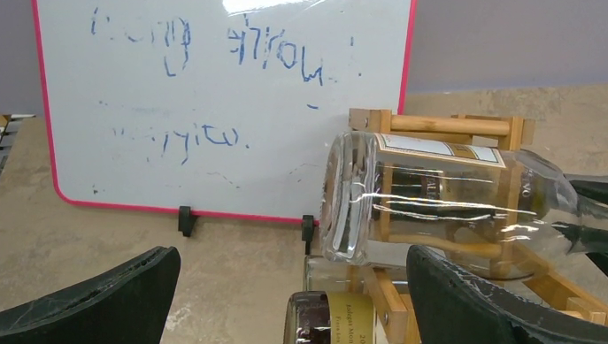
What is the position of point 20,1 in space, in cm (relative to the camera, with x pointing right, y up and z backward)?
(-34.5, 20.8, -47.6)

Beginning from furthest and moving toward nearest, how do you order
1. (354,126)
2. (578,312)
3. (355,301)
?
1. (354,126)
2. (355,301)
3. (578,312)

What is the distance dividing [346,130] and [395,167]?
8.79 inches

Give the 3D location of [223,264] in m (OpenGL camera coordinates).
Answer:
(-0.098, -0.114, -0.461)

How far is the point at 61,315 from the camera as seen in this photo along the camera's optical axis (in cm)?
7.9

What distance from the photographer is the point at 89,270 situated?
450 mm

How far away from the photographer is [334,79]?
42.6 cm

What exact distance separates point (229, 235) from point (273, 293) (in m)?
0.095

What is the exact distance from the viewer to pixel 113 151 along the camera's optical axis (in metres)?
0.462

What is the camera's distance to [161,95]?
444mm

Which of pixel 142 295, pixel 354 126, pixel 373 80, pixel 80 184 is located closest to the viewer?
pixel 142 295

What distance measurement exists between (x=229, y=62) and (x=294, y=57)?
2.85 inches

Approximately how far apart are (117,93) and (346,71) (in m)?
0.265

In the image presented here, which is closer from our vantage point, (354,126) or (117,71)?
(354,126)

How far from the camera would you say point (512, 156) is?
9.48 inches

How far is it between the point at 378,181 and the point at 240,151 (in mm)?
264

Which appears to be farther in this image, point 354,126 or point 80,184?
point 80,184

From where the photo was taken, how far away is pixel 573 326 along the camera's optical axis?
7.0 centimetres

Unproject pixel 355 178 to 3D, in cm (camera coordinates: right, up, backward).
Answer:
(2.9, -0.4, -21.7)

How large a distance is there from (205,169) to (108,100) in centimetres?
13.7

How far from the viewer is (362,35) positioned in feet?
1.361

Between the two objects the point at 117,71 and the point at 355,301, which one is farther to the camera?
the point at 117,71

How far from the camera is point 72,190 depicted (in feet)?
1.565
